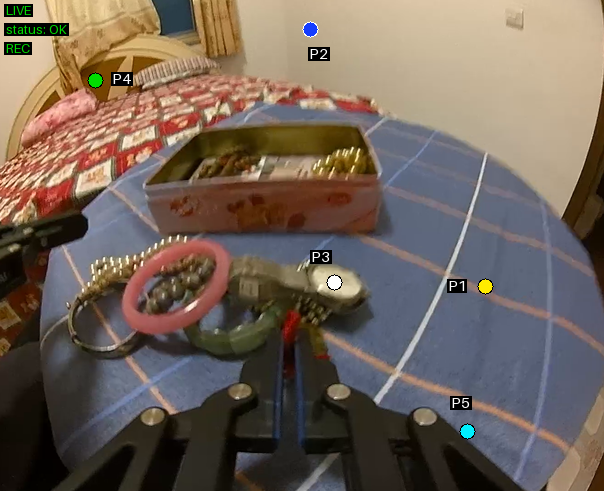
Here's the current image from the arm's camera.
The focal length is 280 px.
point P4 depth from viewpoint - 143.1 cm
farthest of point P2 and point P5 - point P2
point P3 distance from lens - 15.3 cm
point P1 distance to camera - 17.3 cm
